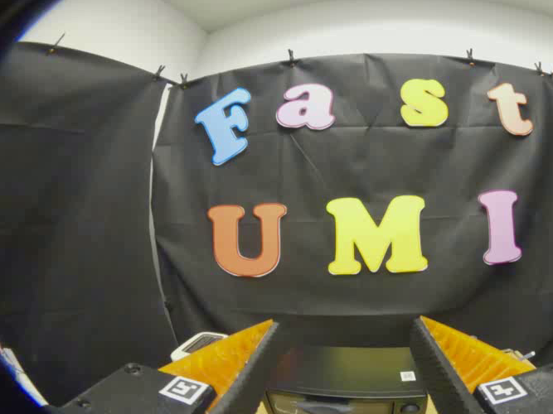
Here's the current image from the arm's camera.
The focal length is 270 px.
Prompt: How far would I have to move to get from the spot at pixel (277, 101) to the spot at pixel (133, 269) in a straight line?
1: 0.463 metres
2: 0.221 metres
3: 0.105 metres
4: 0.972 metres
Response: 4

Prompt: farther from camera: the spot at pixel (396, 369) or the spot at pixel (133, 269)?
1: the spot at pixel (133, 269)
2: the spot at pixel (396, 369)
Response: 1

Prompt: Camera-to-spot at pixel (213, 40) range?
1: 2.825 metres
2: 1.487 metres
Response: 2

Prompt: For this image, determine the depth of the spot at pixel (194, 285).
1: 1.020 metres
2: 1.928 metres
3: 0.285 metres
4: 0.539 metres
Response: 1

